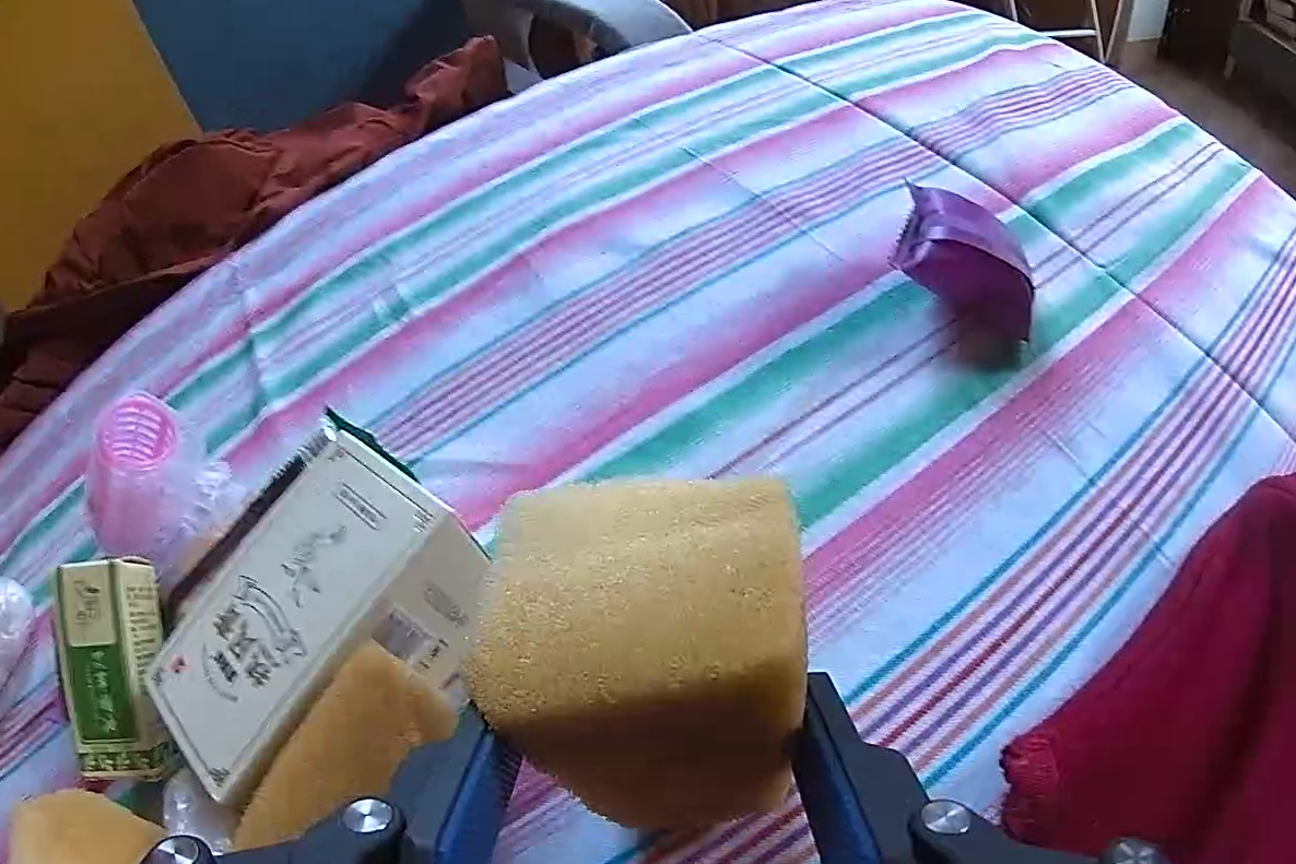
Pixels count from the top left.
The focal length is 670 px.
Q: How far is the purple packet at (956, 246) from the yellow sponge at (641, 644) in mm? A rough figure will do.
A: Roughly 184 millimetres
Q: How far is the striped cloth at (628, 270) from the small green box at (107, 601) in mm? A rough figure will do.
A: Roughly 226 millimetres
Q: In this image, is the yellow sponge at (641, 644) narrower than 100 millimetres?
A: Yes
